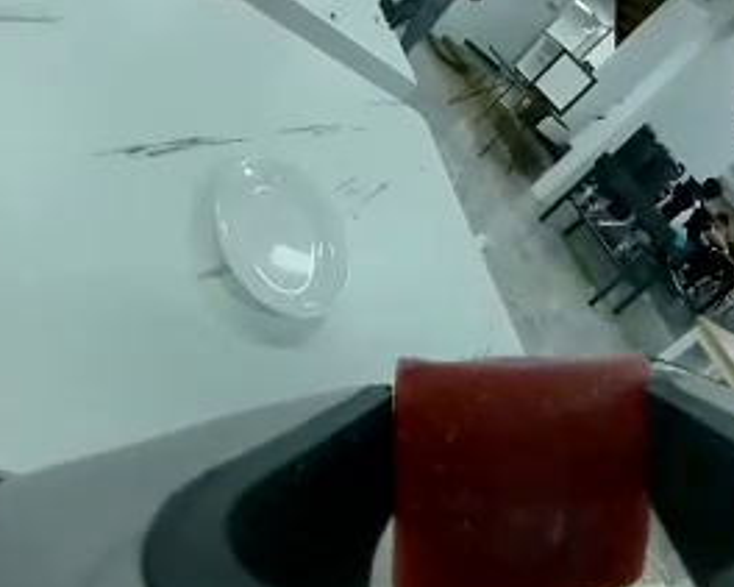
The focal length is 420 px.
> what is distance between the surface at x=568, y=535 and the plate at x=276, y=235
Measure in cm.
34 cm
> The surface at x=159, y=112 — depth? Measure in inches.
15 in
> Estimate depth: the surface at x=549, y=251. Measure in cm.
315 cm
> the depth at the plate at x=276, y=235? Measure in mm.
388 mm
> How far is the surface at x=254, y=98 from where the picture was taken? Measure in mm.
492 mm
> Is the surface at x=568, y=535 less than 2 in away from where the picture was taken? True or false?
false
